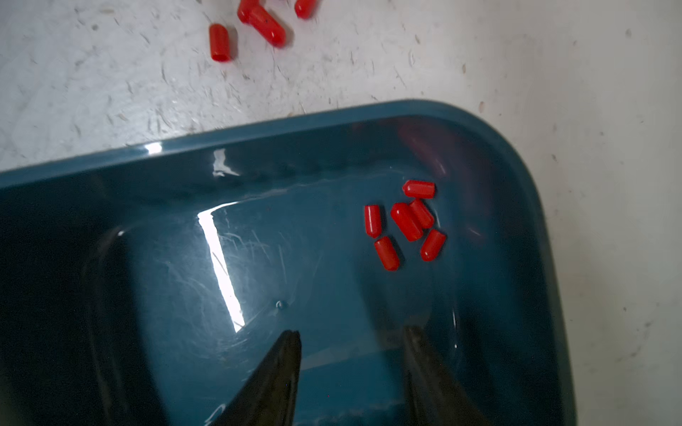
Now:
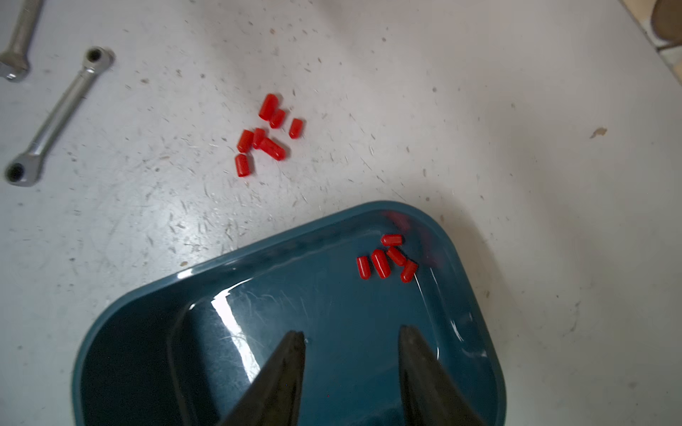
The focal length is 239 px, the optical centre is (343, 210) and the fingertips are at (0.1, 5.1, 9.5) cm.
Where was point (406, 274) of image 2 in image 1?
[429, 249]
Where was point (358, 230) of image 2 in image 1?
[374, 167]
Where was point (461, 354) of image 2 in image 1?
[487, 364]
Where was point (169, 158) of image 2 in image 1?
[113, 14]
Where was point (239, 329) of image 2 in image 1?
[190, 273]
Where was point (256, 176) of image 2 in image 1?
[239, 65]
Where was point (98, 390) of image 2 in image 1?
out of view
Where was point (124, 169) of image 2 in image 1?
[46, 16]
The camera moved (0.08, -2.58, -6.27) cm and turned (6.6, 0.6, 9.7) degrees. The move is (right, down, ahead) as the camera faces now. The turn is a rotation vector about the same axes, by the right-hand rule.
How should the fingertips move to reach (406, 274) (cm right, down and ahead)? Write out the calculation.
In image 1: (429, 249)
Lens distortion: small
With the camera's turn undone = (429, 249) rotated by (-6.6, -0.6, -9.7) degrees = (436, 262)
Shift in x = 436 - 406 = 30 px
Pixels from centre = 436 - 343 = 93 px
Depth = (focal length * move right - pixels from centre * move ahead) / shift = (239 * 0.08 - 93 * (-6.27)) / 30 = (19.12 - (-583.11)) / 30 = 602.23 / 30 = 20.1 cm
Right of the camera ≈ 5.4 cm
Down from the camera ≈ 5.0 cm
Offset = (right, down, depth) - fingertips = (5.4, 5.0, 20.1) - (0.1, 5.1, 9.5) = (5.3, -0.1, 10.6) cm
Would the fingertips close on that exact spot? no
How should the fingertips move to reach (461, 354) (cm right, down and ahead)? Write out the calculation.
In image 1: (487, 364)
Lens distortion: small
With the camera's turn undone = (487, 364) rotated by (-6.6, -0.6, -9.7) degrees = (523, 375)
Shift in x = 523 - 461 = 62 px
Pixels from centre = 523 - 343 = 180 px
Depth = (focal length * move right - pixels from centre * move ahead) / shift = (239 * 0.08 - 180 * (-6.27)) / 62 = (19.12 - (-1128.6)) / 62 = 1147.72 / 62 = 18.5 cm
Right of the camera ≈ 9.1 cm
Down from the camera ≈ 10.5 cm
Offset = (right, down, depth) - fingertips = (9.1, 10.5, 18.5) - (0.1, 5.1, 9.5) = (9.0, 5.4, 9.0) cm
Would the fingertips close on that exact spot? no
